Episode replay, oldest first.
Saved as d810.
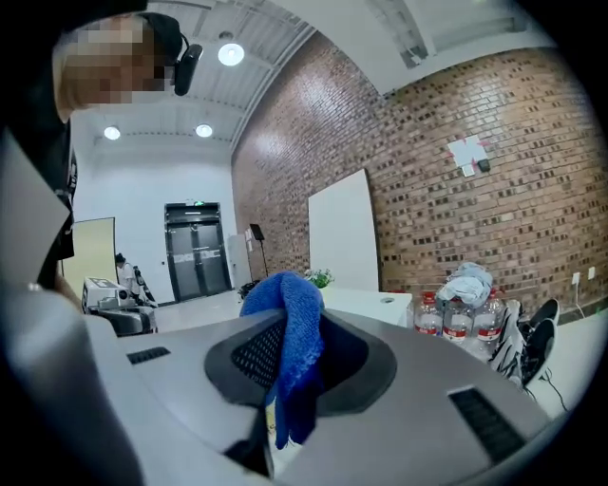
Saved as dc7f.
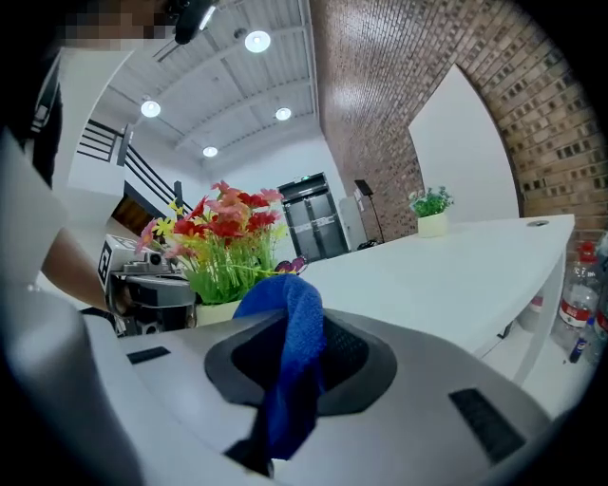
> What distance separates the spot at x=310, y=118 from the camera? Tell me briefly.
5.21 metres or so.
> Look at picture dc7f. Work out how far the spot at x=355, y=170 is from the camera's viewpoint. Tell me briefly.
Close to 3.43 metres.
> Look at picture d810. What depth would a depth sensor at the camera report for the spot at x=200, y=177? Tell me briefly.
Around 4.49 metres.
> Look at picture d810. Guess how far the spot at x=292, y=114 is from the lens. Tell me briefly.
Looks like 2.22 metres.
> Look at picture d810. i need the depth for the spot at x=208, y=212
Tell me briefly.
About 4.72 metres from the camera.
